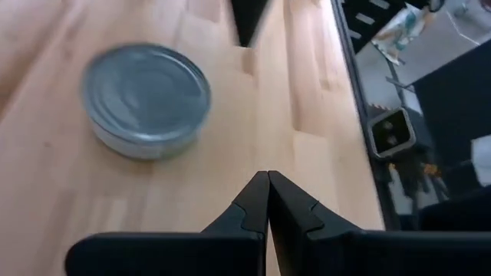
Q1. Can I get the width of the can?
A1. 8.2 cm.

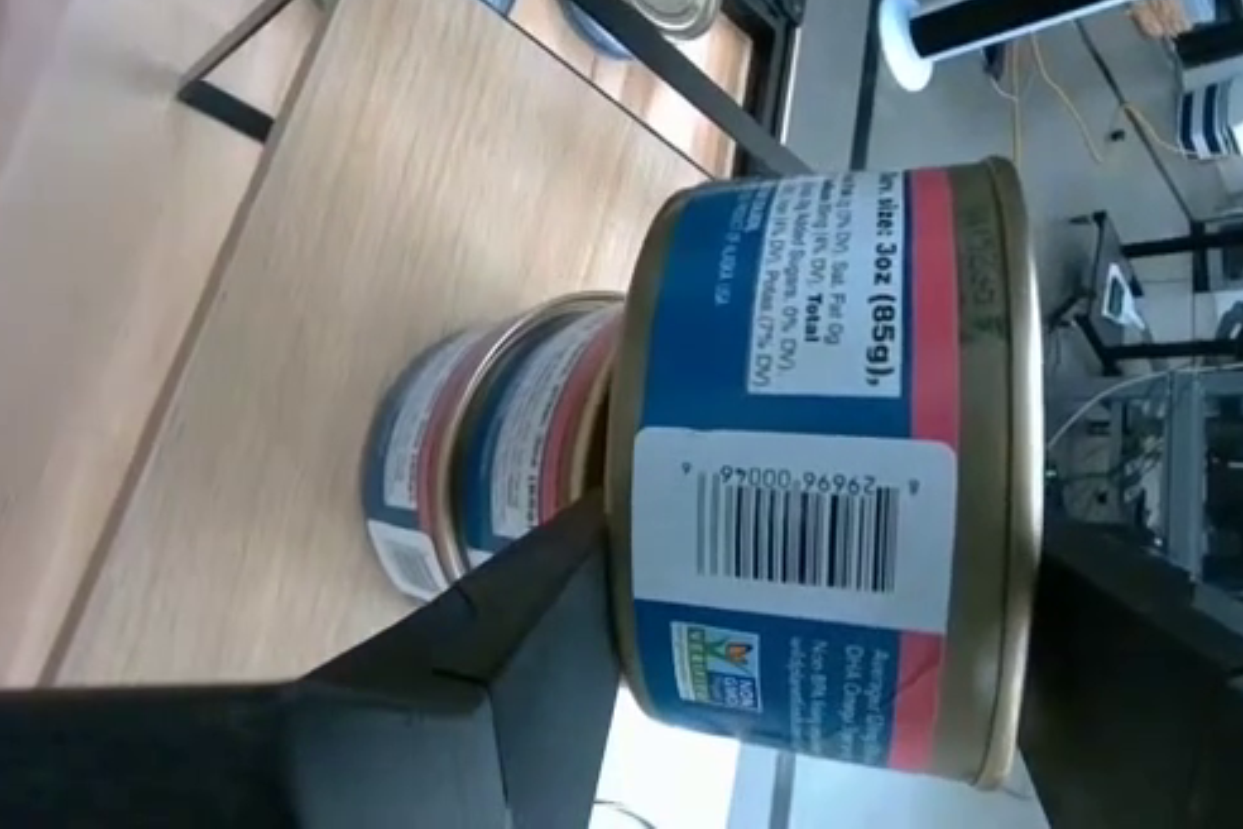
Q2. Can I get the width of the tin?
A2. 4.3 cm.

